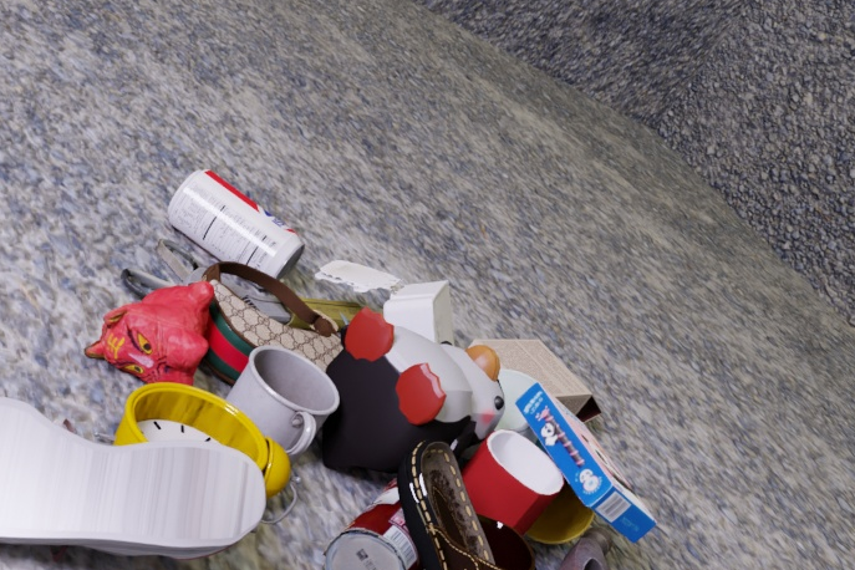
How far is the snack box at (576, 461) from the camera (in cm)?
105.1
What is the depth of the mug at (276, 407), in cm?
95.0
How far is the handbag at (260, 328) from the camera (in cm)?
105.9
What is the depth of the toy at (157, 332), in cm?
95.7
